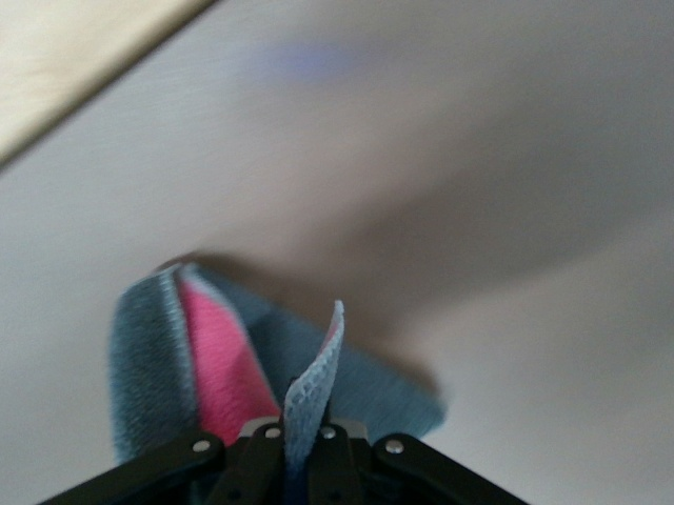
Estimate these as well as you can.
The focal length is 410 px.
The spot at pixel x=533, y=451 has a depth from the camera of 11 inches.
Of the two, the spot at pixel x=371, y=106 and the spot at pixel x=432, y=467, the one nearest the camera is the spot at pixel x=432, y=467.
Relative to the camera, the spot at pixel x=121, y=178 sits at a depth of 7 inches.
Out of the spot at pixel x=458, y=176 and the spot at pixel x=115, y=26, the one further from the camera is the spot at pixel x=458, y=176.
The camera depth at the spot at pixel x=131, y=108 is 7 inches.
